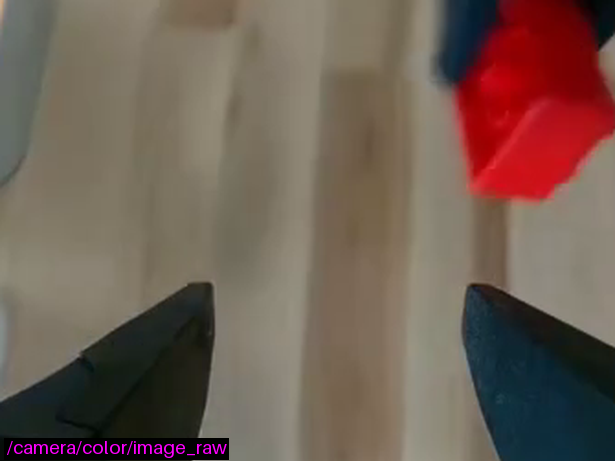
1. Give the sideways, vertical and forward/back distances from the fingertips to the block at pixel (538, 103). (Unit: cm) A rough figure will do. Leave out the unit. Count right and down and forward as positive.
[4, -3, 3]
